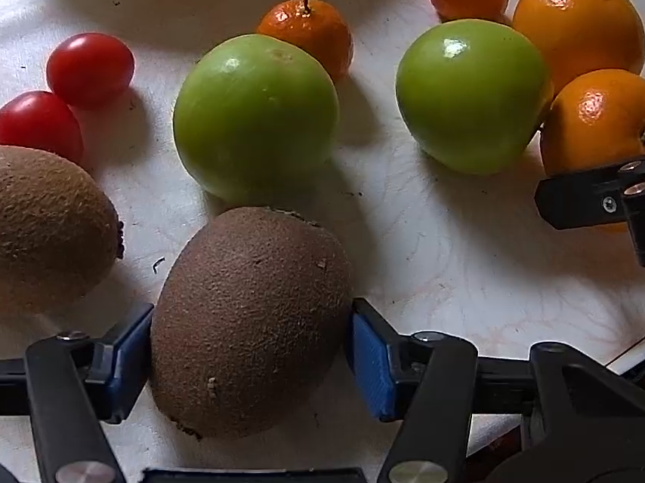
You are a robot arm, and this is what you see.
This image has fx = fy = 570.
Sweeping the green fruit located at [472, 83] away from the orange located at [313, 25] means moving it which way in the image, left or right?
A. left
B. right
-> B
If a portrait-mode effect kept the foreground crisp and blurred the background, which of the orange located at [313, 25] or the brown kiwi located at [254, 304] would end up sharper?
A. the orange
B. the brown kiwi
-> B
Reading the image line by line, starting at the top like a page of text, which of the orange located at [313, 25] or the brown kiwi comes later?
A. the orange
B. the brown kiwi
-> B
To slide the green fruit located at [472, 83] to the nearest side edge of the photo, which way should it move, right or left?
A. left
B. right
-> B
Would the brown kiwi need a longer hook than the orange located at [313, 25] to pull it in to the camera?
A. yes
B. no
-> B
